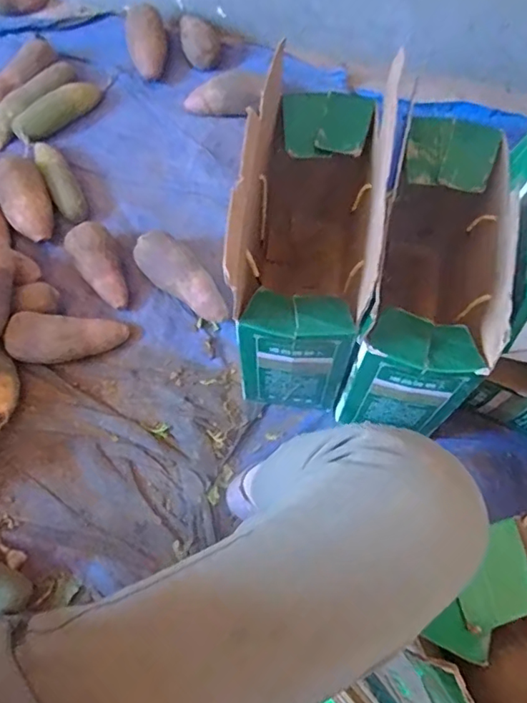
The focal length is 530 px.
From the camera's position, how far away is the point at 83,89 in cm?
100.4

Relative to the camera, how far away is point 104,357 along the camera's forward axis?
2.728ft

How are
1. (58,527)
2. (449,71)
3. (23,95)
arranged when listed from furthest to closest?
(449,71) → (23,95) → (58,527)

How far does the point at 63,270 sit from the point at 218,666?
69.5 cm

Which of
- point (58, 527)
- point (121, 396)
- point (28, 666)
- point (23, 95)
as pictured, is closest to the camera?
point (28, 666)

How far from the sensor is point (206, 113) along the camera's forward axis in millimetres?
1002

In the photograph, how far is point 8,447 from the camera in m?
0.753

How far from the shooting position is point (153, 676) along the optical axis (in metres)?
0.311

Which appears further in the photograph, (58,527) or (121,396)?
(121,396)

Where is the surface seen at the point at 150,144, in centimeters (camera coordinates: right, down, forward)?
(-20.6, -37.7, 97.3)

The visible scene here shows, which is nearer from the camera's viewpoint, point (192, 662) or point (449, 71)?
point (192, 662)

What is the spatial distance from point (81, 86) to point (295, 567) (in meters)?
1.004

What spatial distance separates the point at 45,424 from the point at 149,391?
0.154 m

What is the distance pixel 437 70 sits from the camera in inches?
42.31

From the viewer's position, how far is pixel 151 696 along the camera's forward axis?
0.313 m

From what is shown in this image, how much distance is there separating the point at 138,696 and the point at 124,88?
101.5cm

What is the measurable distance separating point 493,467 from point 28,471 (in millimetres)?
672

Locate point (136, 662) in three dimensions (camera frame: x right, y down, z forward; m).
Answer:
(-0.075, 0.184, 0.316)

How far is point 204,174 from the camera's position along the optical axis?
975 millimetres

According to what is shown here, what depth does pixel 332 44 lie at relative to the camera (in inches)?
42.22

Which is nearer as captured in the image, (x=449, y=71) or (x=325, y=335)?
(x=325, y=335)

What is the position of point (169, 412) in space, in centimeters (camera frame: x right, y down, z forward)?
(-14.0, 9.1, 78.9)

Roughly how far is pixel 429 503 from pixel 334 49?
1044 mm
